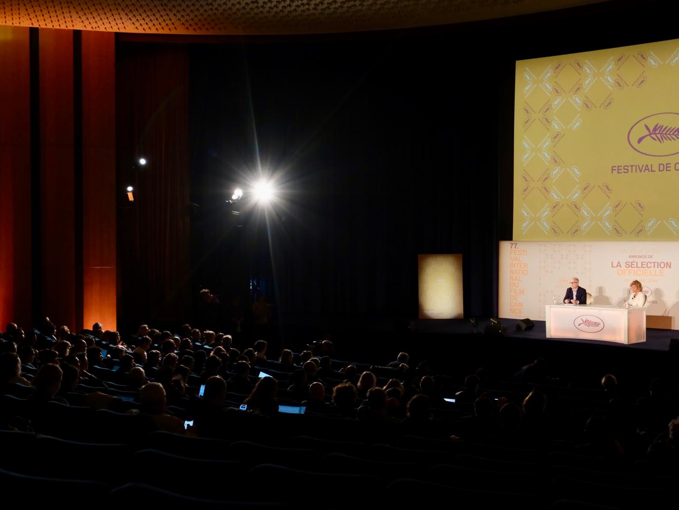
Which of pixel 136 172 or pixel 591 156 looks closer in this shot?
pixel 591 156

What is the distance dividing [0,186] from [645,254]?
496 inches

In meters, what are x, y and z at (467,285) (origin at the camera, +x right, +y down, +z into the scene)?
(2.92, 0.69, 13.50)

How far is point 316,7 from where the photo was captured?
1105 centimetres

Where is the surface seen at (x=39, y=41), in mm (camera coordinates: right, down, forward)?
(-5970, -4252, 11897)

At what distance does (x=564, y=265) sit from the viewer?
12.2 metres

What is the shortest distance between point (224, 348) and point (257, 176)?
25.2 feet

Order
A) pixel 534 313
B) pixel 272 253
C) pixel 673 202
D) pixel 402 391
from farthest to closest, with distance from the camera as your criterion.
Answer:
pixel 272 253
pixel 534 313
pixel 673 202
pixel 402 391

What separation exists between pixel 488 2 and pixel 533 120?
2.74 metres

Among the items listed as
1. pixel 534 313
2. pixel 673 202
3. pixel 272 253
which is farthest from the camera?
pixel 272 253

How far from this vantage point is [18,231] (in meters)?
11.8

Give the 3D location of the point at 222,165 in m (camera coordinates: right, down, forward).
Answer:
(-2.90, -2.21, 14.69)

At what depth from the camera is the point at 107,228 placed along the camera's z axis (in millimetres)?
12305

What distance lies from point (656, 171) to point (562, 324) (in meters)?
3.46

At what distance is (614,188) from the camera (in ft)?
36.8

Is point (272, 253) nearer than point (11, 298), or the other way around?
point (11, 298)

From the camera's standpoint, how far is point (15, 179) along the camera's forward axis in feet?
38.6

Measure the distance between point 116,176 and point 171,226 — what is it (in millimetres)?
1654

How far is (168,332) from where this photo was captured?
8521 millimetres

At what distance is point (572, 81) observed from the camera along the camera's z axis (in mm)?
11677

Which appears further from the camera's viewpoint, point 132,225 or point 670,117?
point 132,225

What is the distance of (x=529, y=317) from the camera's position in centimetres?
1271

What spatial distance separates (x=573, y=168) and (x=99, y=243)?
9722mm
